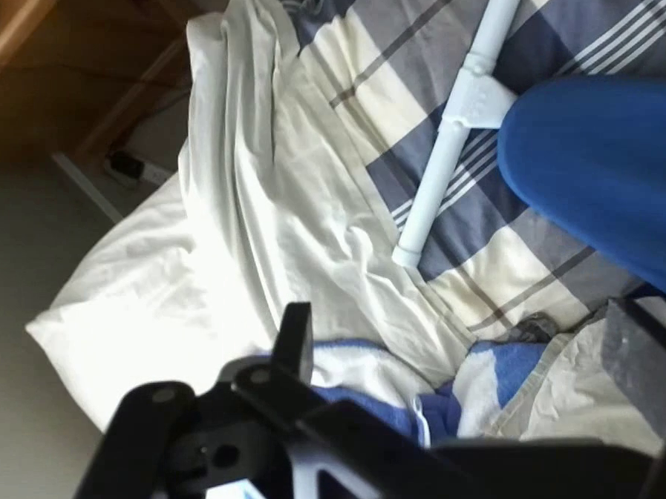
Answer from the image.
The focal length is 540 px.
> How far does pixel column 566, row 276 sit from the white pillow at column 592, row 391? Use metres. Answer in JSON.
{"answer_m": 0.14}
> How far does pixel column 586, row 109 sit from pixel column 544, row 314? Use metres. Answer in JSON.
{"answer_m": 0.22}
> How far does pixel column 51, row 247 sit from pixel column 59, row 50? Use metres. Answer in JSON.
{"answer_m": 0.44}
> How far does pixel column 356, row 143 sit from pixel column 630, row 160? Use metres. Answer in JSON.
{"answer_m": 0.27}
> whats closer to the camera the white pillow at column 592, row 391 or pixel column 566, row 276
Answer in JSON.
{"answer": "white pillow at column 592, row 391"}
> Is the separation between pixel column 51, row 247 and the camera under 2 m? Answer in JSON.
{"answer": true}
